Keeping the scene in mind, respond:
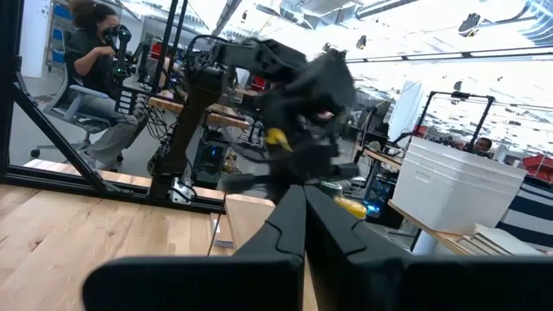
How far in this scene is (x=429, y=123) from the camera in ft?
11.92

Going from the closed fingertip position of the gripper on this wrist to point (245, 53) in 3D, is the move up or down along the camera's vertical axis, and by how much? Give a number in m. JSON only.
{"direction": "up", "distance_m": 0.186}

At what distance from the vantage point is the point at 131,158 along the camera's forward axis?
10.029 feet

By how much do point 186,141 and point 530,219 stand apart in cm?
144.3

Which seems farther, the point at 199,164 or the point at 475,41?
the point at 475,41

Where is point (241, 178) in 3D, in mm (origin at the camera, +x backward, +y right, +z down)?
(-338, -40, 29)

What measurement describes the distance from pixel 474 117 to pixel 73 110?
423.8 cm

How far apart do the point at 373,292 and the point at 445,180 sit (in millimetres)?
1194

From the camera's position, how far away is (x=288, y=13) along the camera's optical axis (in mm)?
5090

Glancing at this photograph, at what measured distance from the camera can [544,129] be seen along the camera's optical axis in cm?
408.5

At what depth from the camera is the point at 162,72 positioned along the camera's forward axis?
230.3 centimetres

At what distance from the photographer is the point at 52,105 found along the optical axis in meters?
2.28

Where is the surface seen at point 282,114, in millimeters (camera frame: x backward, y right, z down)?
(-368, 9, -52)

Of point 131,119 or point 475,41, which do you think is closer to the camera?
point 131,119

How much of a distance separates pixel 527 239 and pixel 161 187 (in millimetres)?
1541

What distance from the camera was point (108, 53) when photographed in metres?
2.18

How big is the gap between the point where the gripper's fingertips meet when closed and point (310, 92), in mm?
241

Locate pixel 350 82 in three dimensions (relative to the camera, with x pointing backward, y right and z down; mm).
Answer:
(-344, 93, -88)

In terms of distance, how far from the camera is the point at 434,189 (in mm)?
1101

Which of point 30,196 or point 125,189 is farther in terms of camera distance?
point 125,189

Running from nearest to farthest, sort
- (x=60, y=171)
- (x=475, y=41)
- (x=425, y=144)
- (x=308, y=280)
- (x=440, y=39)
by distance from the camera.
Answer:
(x=308, y=280) → (x=60, y=171) → (x=425, y=144) → (x=475, y=41) → (x=440, y=39)

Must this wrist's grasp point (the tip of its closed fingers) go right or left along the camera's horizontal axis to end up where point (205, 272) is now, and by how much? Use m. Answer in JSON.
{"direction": "left", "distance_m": 0.019}

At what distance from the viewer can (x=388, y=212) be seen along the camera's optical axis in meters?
3.29

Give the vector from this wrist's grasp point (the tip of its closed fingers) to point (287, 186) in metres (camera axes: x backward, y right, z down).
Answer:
(-0.245, 0.005, 0.022)

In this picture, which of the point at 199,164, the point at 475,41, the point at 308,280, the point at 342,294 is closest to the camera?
the point at 342,294

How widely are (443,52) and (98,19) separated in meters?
4.71

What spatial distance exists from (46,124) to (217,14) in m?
5.02
